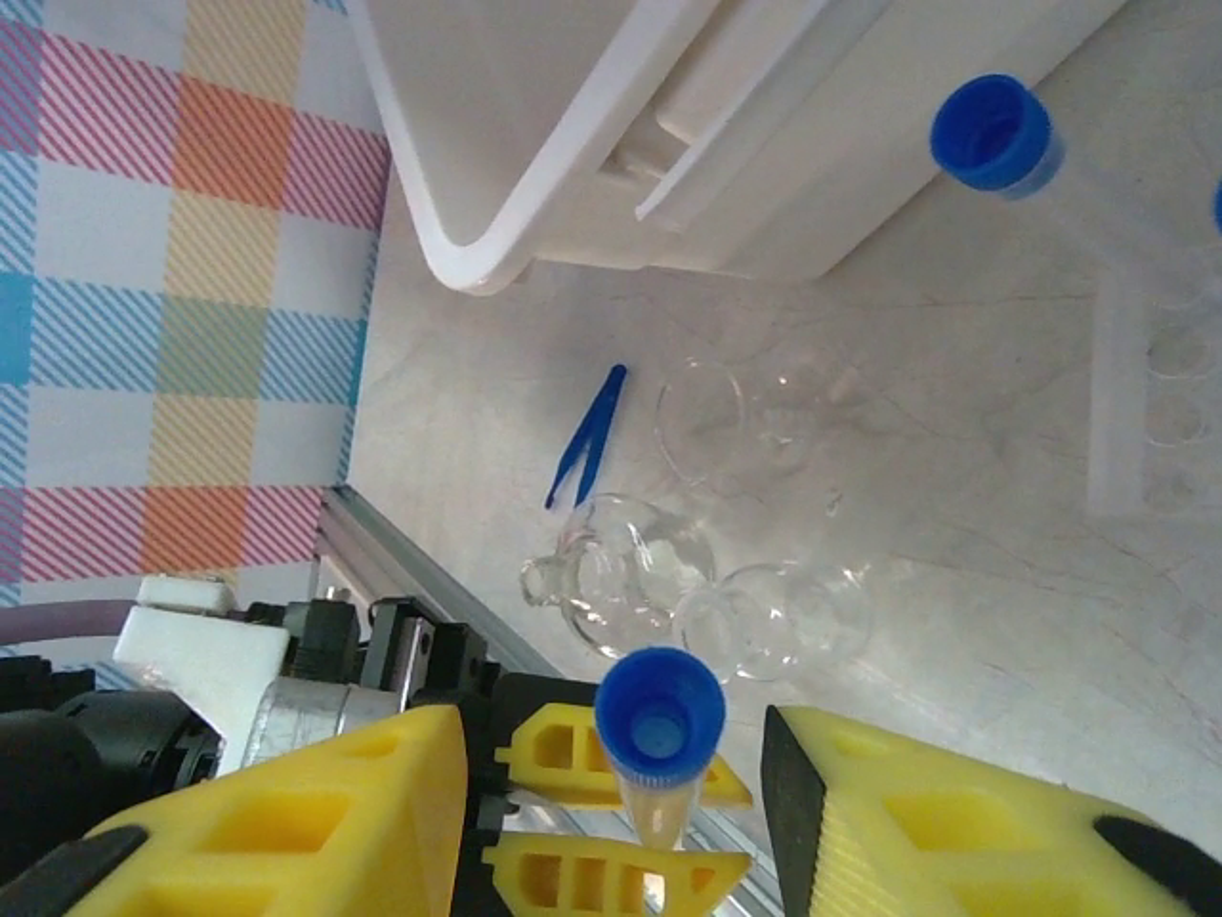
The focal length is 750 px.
Question: The blue lid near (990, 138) is fixed in place; which horizontal direction should the blue cap near (659, 702) be shifted to reach it?
Answer: Right

Question: I need the image direction: is the blue cap near (659, 702) up or down from the blue lid in this shot?
Answer: Down

Question: Is the blue cap near (659, 702) too wide for the robot's fingers, which open to 40 millimetres?
Answer: No

